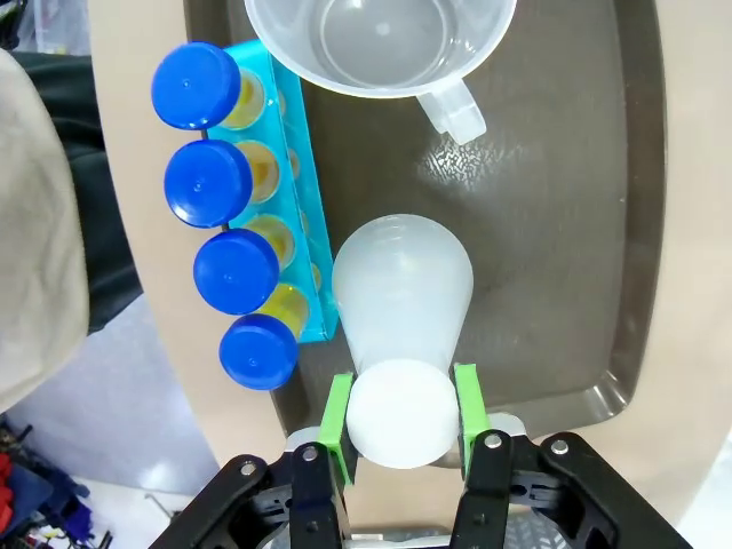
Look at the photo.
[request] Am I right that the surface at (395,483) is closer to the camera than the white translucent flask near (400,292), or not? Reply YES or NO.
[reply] NO
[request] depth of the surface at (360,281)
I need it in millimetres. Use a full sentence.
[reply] The range from the camera to the surface at (360,281) is 193 millimetres.
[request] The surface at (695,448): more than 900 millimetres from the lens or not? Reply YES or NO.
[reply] NO
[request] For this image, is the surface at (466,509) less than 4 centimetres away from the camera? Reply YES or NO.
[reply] NO
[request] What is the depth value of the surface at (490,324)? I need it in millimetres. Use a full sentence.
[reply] The distance from the camera to the surface at (490,324) is 292 millimetres.
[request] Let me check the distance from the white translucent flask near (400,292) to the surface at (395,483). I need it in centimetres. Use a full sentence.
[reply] Going straight from the white translucent flask near (400,292) to the surface at (395,483) covers 27.4 centimetres.
